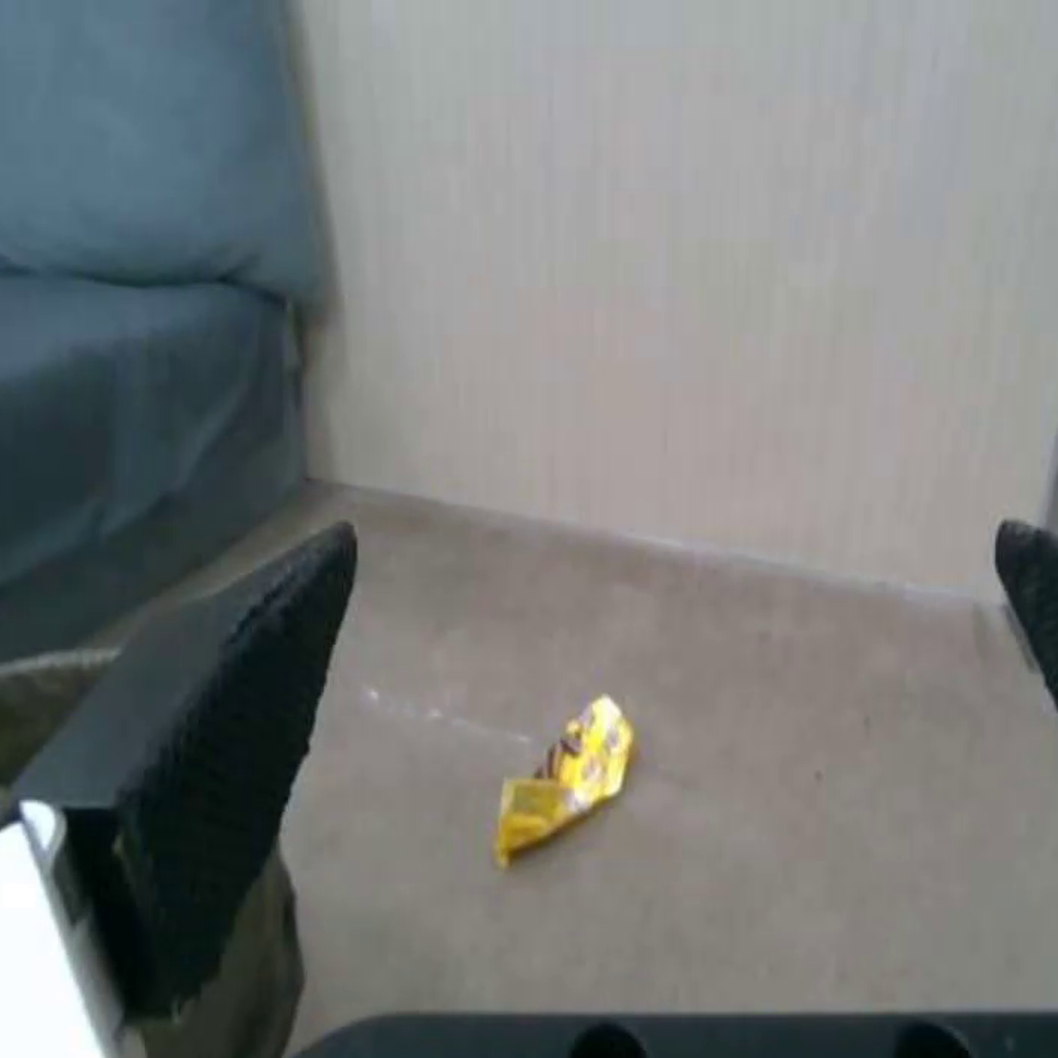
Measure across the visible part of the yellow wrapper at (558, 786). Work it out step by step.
Real size ≈ 18.9 cm
Edges: (497, 838), (631, 726)
Apparent size = √((631 - 497)² + (838 - 726)²) = 175 px
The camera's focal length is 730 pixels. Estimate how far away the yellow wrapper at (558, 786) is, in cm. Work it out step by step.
Depth = focal length × real size / apparent size = 730 × 18.9 / 175 = 78.8 cm
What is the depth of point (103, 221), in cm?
107.2
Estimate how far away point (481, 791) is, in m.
0.79
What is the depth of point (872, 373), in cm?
104.4
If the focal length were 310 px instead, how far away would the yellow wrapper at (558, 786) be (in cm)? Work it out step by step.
Depth = focal length × real size / apparent size = 310 × 18.9 / 175 = 33.5 cm
